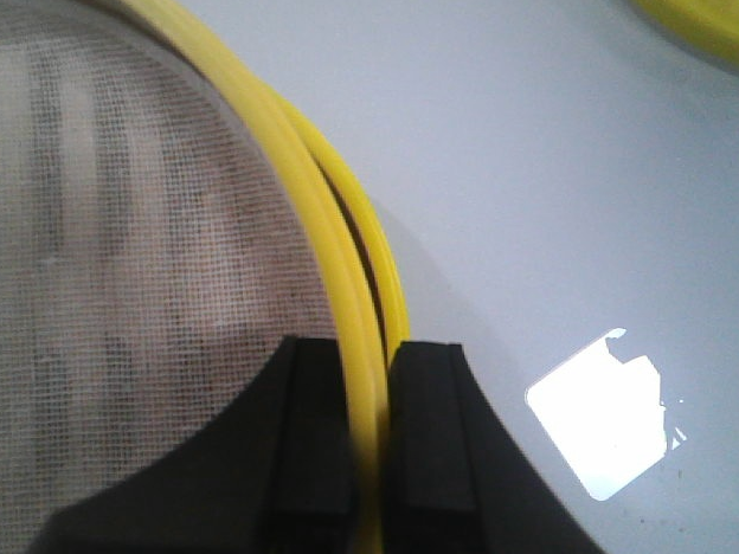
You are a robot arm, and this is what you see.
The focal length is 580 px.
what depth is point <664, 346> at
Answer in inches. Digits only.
9

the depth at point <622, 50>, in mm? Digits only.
247

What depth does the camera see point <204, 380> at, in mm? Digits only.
146

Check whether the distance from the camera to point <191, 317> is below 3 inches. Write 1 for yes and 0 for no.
0

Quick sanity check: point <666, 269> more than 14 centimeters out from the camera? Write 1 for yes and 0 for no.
1

